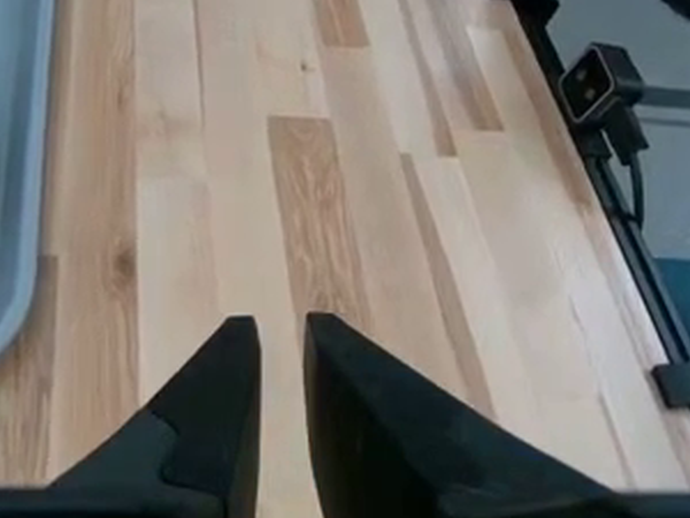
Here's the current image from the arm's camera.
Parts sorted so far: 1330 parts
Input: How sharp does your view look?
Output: Slightly soft and blurry
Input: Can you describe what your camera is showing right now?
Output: I'm looking down at a light wooden surface made of planks in varying shades, with dark gripper jaws at the bottom of the view. Part of a light blue container shows at the left edge. At the upper right, a small dark boxy device with a cable sits beside a black rail along the edge of the surface.
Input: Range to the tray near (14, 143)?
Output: Approximately 41.7 cm.
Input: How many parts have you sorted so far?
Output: I have sorted 1330 parts so far.
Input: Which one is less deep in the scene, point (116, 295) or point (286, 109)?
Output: The closer one is point (116, 295).
